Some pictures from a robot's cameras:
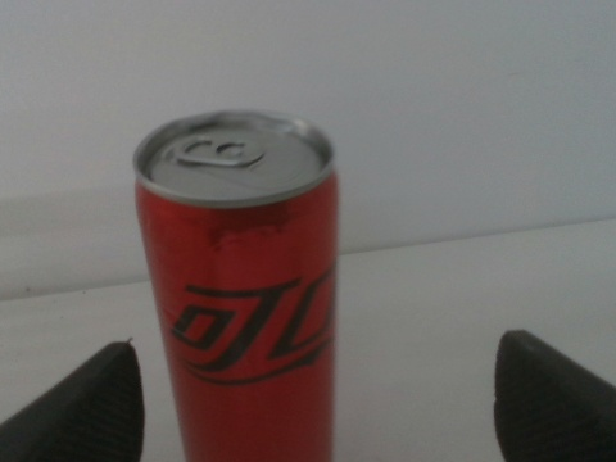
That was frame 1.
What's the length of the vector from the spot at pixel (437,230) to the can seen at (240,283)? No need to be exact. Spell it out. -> twenty-four centimetres
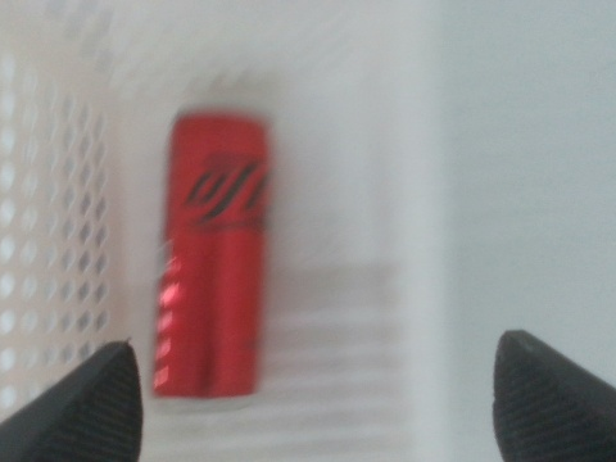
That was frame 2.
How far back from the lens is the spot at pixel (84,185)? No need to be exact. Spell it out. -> twenty-nine centimetres
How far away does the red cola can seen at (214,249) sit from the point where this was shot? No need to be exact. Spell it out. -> twenty-eight centimetres
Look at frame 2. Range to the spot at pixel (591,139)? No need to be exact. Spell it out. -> thirty-four centimetres
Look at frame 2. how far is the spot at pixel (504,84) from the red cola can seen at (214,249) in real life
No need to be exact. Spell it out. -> twenty centimetres
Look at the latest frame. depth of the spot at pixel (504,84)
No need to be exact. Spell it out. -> thirty-five centimetres
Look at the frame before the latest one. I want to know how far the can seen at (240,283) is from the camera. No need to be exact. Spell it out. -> nineteen centimetres
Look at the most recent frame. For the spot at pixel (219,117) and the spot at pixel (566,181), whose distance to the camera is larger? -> the spot at pixel (566,181)
